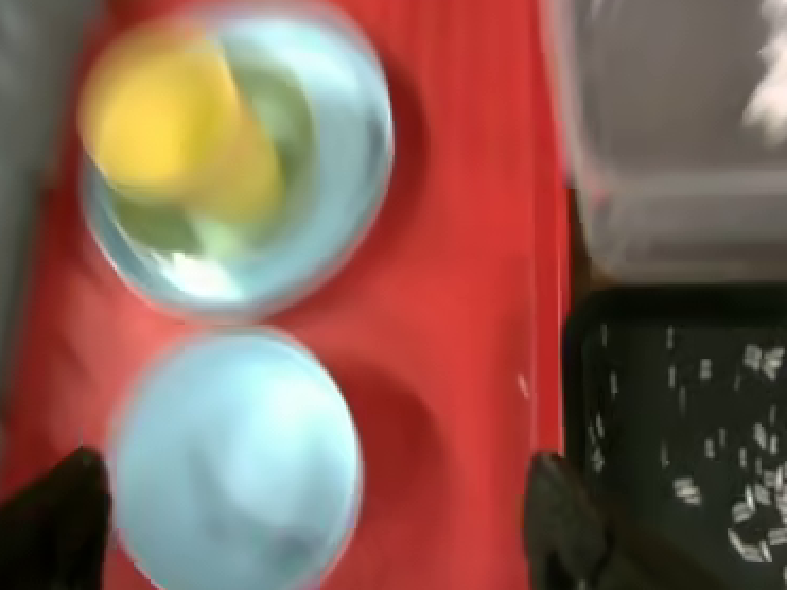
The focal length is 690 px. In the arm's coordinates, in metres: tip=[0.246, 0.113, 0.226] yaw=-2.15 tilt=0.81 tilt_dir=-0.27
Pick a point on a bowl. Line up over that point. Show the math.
Bowl: at (236, 465)
Spot straight below the gripper: (477, 469)
Offset right in the image ≈ -0.116 m
Offset up in the image ≈ 0.000 m
Image right, in the arm's axes = (cos(yaw), sin(yaw)) = (cos(-2.15), sin(-2.15)) = (-0.547, -0.837)
Image up, in the arm's axes = (-sin(yaw), cos(yaw)) = (0.837, -0.547)
Move = offset right × image right + offset up × image up = -0.116 × (-0.547, -0.837) + 0.000 × (0.837, -0.547) = (0.063, 0.097) m
Goal = tip + move = (0.246, 0.113) + (0.063, 0.097) = (0.309, 0.210) m
Distance to move = √(0.063² + 0.097²) = 0.116 m
Lined up already (within 0.02 m)? 0.116 ≥ 0.02, so no
